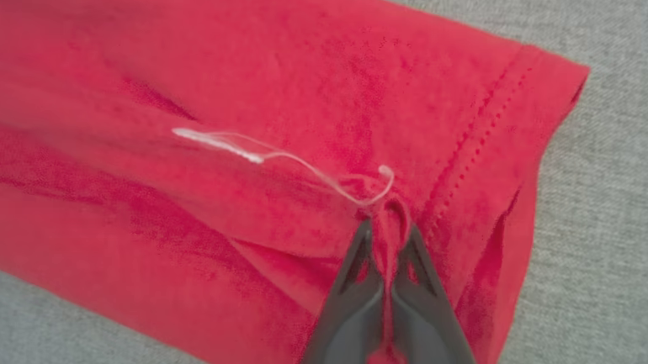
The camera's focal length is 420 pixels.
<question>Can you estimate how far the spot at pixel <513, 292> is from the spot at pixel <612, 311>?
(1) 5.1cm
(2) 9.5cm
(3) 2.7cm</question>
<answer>(3) 2.7cm</answer>
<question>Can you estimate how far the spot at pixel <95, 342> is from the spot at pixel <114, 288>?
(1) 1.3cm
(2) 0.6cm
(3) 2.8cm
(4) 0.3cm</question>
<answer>(3) 2.8cm</answer>
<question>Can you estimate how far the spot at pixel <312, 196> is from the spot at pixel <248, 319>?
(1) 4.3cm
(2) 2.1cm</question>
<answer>(1) 4.3cm</answer>
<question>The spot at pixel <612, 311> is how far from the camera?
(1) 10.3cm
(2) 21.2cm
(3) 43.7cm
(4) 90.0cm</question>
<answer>(1) 10.3cm</answer>
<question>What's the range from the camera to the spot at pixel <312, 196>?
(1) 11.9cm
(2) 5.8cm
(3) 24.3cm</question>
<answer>(1) 11.9cm</answer>
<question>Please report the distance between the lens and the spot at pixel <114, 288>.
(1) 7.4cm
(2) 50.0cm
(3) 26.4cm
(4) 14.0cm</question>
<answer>(4) 14.0cm</answer>
